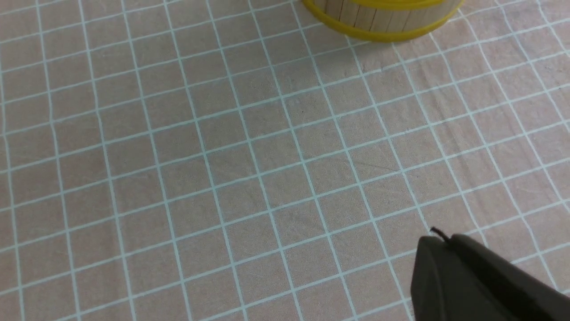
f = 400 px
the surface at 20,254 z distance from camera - 38 centimetres.
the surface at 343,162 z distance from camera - 42 centimetres.
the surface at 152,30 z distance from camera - 47 centimetres.
